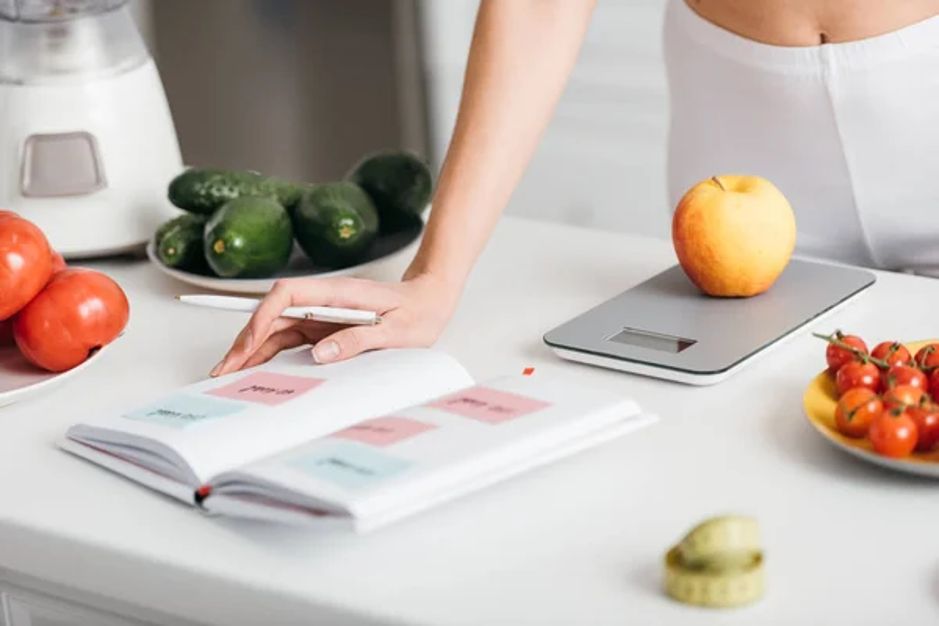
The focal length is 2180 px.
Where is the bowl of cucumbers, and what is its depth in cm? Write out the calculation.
Pixel: (291, 223)
Edge pixels: (147, 244), (429, 201)
Apparent size = sqrt((429 - 147)^2 + (244 - 201)^2) = 285 px
True size ≈ 20.3 cm
Distance = focal length * true size / apparent size = 2180 * 20.3 / 285 = 155.3 cm
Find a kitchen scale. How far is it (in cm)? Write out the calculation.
Pixel: (701, 323)
Edge pixels: (554, 351), (874, 282)
Apparent size = sqrt((874 - 554)^2 + (351 - 282)^2) = 327 px
True size ≈ 20.8 cm
Distance = focal length * true size / apparent size = 2180 * 20.8 / 327 = 138.7 cm
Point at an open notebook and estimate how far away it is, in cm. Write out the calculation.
Pixel: (346, 434)
Edge pixels: (64, 448), (651, 420)
Apparent size = sqrt((651 - 64)^2 + (448 - 420)^2) = 588 px
True size ≈ 32.7 cm
Distance = focal length * true size / apparent size = 2180 * 32.7 / 588 = 121.2 cm
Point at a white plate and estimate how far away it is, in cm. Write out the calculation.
Pixel: (298, 263)
Edge pixels: (163, 273), (423, 232)
Apparent size = sqrt((423 - 163)^2 + (273 - 232)^2) = 263 px
True size ≈ 19.1 cm
Distance = focal length * true size / apparent size = 2180 * 19.1 / 263 = 158.3 cm
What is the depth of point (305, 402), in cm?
126.3
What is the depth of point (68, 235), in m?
1.609
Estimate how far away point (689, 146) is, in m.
1.714
